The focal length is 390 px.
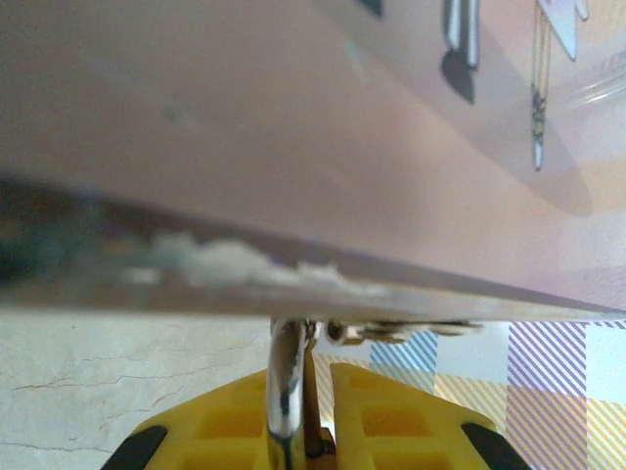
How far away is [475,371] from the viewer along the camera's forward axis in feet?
1.635

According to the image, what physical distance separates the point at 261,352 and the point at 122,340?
182 mm

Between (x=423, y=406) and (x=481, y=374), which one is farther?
(x=481, y=374)

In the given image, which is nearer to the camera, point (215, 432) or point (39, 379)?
point (215, 432)

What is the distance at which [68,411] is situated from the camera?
0.147 m

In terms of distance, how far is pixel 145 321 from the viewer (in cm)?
18.6

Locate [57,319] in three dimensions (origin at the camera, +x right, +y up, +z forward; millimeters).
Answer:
(-91, -30, 139)

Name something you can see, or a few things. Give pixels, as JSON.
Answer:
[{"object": "pink box", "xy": [293, 146]}]

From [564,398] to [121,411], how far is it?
1.677ft

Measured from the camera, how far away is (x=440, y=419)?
0.208 feet

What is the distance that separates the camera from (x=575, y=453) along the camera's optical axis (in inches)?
17.77

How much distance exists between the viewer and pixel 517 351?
1.616ft

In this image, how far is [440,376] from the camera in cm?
50.7

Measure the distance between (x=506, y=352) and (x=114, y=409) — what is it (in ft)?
1.572

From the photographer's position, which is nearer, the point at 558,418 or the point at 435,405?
the point at 435,405

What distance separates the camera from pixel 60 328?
140 millimetres

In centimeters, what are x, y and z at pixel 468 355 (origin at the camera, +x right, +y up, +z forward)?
(21.3, -15.8, 50.5)

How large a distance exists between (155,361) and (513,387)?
1.520ft
